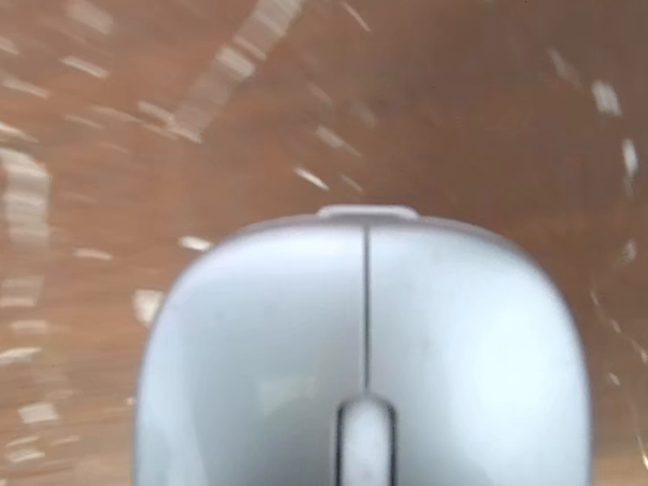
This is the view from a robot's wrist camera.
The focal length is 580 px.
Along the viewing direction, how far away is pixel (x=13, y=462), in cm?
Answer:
Estimated at 14.9 cm.
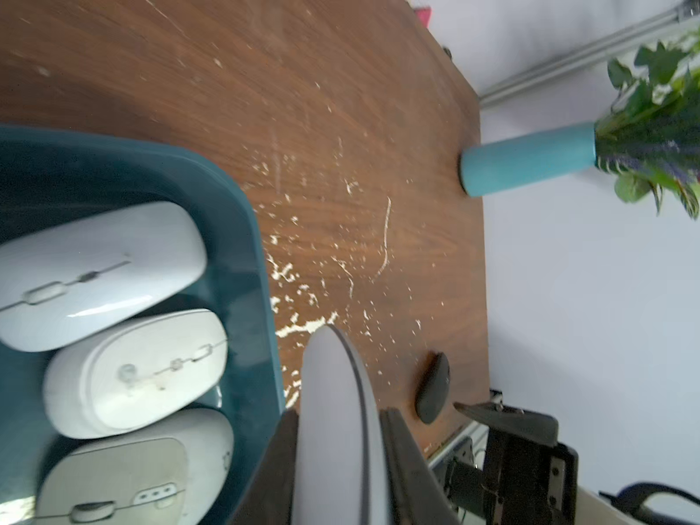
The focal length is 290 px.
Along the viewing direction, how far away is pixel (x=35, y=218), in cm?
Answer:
Estimated at 14.9 cm.
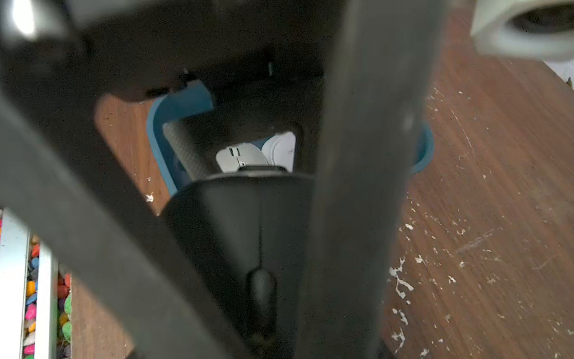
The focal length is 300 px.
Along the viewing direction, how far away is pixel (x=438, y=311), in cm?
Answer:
Estimated at 28.8 cm.
